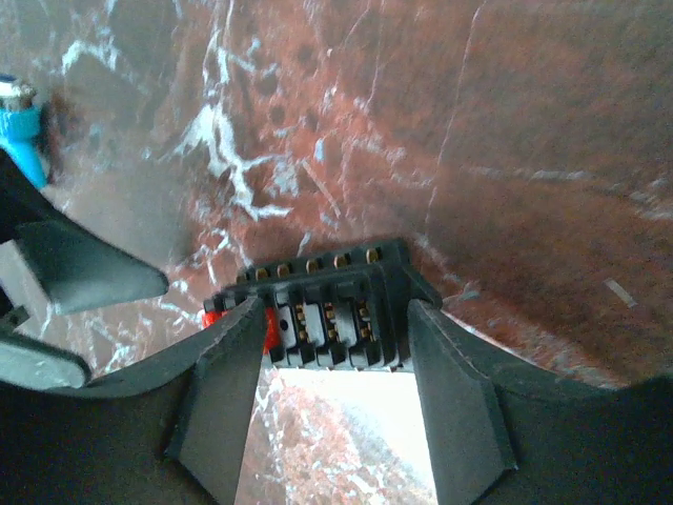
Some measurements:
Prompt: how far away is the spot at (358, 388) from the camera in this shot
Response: ~18.2 cm.

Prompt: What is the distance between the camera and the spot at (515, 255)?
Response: ~13.5 cm.

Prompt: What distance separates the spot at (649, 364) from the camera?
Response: ~11.7 cm.

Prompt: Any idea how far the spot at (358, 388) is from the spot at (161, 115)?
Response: ~19.3 cm.

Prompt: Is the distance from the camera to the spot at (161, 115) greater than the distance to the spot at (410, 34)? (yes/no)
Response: Yes.

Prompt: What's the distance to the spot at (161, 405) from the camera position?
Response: ~6.4 cm.

